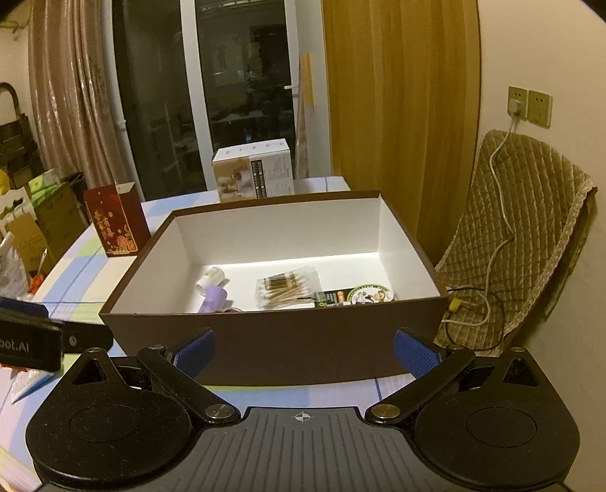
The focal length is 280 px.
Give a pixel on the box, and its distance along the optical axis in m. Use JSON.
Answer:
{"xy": [287, 348], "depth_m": 0.252}

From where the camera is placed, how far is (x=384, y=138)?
0.75 m

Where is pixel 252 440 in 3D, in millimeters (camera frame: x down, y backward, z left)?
(35, -48, 10)

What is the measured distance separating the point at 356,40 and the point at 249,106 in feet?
3.84

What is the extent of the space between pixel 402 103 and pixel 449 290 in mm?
572

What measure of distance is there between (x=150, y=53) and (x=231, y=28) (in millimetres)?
579

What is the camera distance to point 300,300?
0.40m

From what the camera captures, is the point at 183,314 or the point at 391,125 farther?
the point at 391,125

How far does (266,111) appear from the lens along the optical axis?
5.249ft

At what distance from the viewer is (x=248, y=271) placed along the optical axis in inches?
18.59

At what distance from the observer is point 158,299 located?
1.180 feet

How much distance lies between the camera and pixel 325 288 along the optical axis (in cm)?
42.3

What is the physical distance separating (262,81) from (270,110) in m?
0.20

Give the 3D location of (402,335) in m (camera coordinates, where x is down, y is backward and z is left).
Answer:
(0.034, -0.123, -0.046)

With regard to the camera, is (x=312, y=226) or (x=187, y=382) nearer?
(x=187, y=382)

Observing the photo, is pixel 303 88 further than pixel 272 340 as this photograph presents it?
Yes

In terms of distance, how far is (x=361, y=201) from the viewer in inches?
16.81

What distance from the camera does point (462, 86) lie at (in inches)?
25.48
